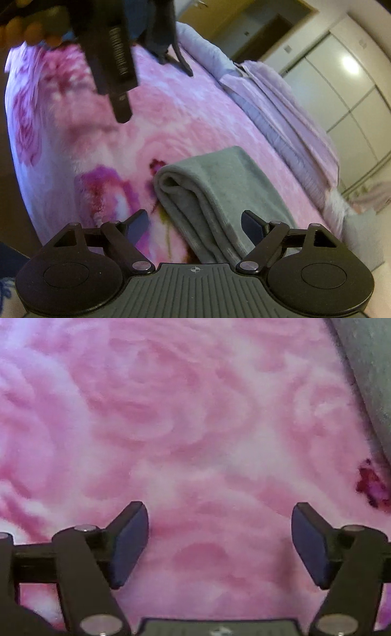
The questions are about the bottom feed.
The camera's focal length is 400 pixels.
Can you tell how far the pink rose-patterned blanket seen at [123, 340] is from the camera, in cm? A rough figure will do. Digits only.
23
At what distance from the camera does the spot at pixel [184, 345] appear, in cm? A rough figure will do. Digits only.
23
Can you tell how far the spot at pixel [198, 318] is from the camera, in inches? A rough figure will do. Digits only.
10
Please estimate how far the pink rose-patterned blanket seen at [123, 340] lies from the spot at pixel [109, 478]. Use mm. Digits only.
93
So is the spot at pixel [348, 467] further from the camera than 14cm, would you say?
Yes
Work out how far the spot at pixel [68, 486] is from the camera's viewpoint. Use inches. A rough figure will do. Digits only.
7
